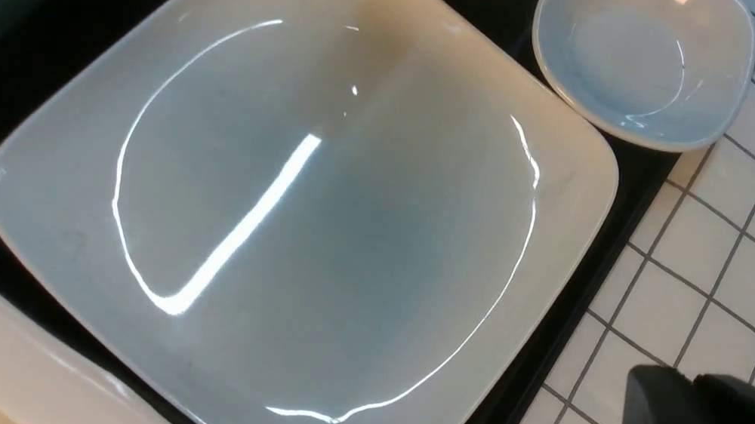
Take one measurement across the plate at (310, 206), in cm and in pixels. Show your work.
Actual size ≈ 24.0 cm
Edges: (116, 43), (506, 368)
Size in pixels = √((506 - 116)² + (368 - 43)²) = 508 px
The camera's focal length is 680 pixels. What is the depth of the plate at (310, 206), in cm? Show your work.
Distance from the camera = focal length × actual size / size in pixels = 680 × 24.0 / 508 = 32.1 cm
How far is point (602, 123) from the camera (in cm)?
36.2
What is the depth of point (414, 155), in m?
0.355
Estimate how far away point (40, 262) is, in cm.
29.4
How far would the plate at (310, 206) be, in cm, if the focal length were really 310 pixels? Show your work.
Distance from the camera = focal length × actual size / size in pixels = 310 × 24.0 / 508 = 14.6 cm
